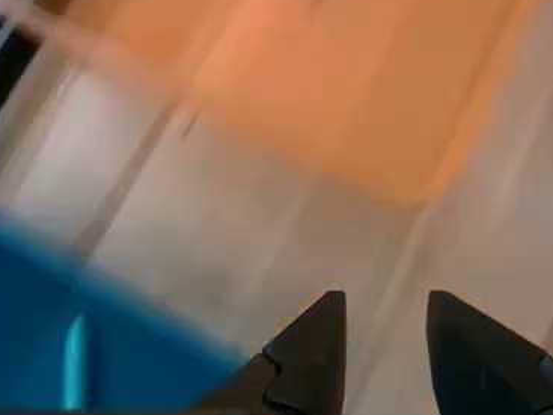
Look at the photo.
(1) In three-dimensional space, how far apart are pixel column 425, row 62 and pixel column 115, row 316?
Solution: approximately 21.0 cm
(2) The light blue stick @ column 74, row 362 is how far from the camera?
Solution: approximately 25.3 cm
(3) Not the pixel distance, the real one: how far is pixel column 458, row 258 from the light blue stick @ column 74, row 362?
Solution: approximately 19.6 cm
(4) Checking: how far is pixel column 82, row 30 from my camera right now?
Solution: approximately 30.9 cm
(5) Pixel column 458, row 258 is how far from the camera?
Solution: approximately 23.0 cm
